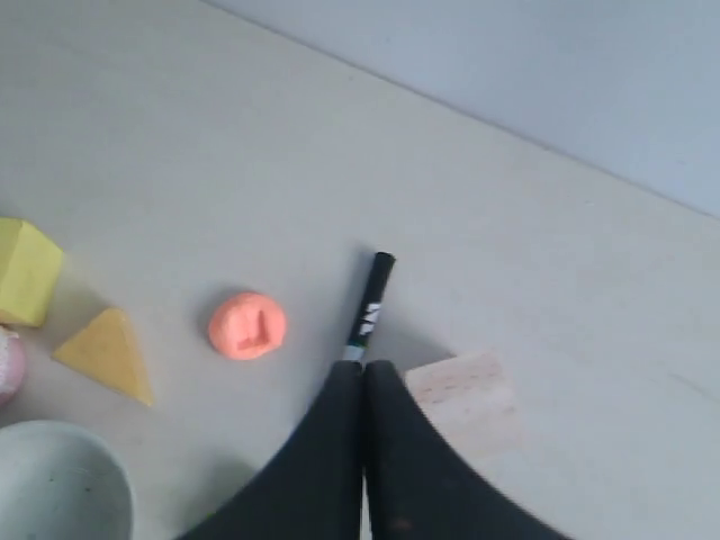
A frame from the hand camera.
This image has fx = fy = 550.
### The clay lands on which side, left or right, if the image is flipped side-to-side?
Right

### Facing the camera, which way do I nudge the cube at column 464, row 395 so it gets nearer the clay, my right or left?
Right

